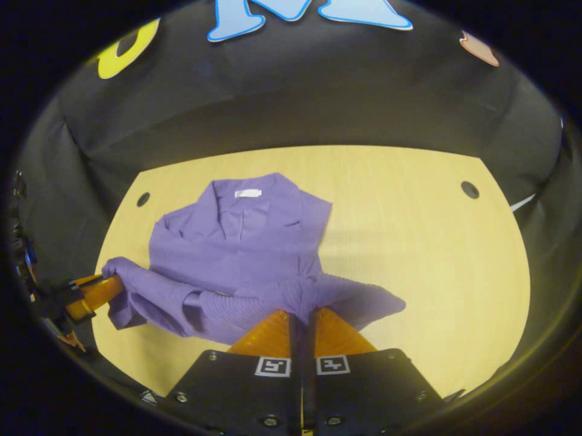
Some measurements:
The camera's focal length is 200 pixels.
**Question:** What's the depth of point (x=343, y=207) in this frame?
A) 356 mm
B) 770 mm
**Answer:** A

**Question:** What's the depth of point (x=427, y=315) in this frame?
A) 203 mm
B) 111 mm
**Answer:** A

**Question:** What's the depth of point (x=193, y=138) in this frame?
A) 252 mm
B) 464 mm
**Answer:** B

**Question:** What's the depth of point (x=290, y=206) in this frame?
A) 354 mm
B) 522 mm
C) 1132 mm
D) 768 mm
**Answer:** A

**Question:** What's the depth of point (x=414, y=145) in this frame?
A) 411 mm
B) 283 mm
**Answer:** A

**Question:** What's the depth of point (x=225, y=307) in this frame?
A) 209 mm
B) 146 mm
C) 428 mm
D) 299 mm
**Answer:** B

